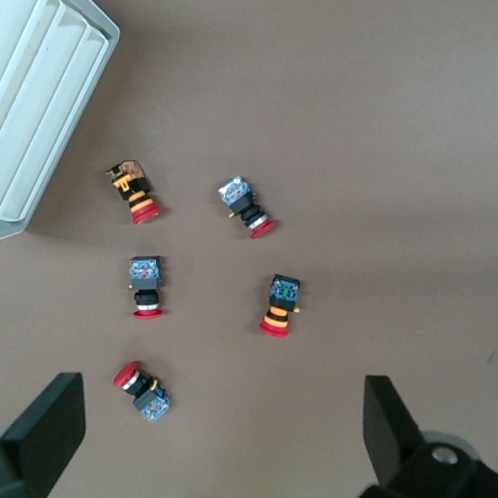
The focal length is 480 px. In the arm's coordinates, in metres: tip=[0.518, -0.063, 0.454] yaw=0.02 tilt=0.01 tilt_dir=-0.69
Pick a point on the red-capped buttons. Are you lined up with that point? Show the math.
Red-capped buttons: pixel (272, 304)
Where the gripper would land: (243, 237)
Offset right in the picture ≈ 0.034 m
Offset up in the picture ≈ -0.083 m
Picture right, in the arm's axes = (cos(yaw), sin(yaw)) = (cos(0.02), sin(0.02)) = (1.000, 0.020)
Picture up, in the arm's axes = (-sin(yaw), cos(yaw)) = (-0.020, 1.000)
Move = offset right * picture right + offset up * picture up = 0.034 * (1.000, 0.020) + (-0.083) * (-0.020, 1.000) = (0.036, -0.082) m
New position = tip + move = (0.518, -0.063) + (0.036, -0.082) = (0.554, -0.145) m
Length of the move = sqrt(0.036^2 + (-0.082)^2) = 0.090 m
Lined up (within 0.02 m)? 0.090 >= 0.02, so no
